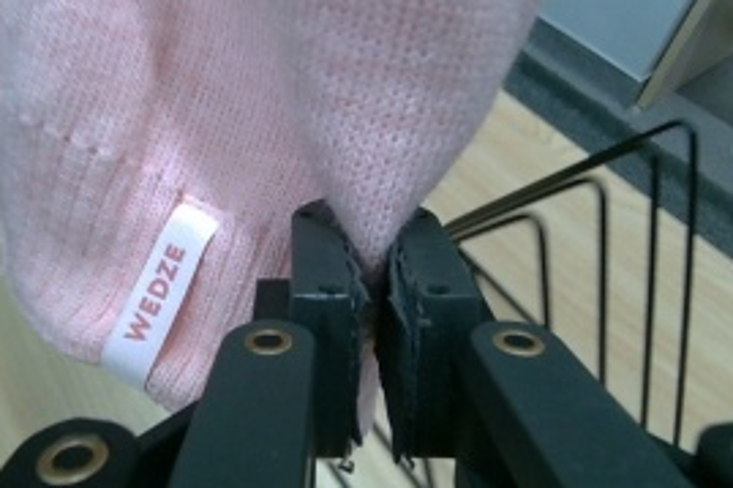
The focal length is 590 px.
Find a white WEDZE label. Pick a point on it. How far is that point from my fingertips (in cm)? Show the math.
Where the fingertips would meet: pixel (356, 254), depth ≈ 11.2 cm
White WEDZE label: pixel (156, 298), depth ≈ 14.2 cm
Ahead = object depth − fingertip depth = 14.2 − 11.2 = 3.0 cm
Right of the fingertips ≈ -4.5 cm
Down from the fingertips ≈ 1.3 cm
Straight-line distance = √(ahead² + right² + down²) = √(3.0² + (-4.5)² + 1.3²) = 5.6 cm
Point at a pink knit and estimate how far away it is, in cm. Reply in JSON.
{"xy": [227, 44], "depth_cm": 11.2}
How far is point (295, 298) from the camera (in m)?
0.081
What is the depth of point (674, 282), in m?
0.398
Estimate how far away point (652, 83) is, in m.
1.359
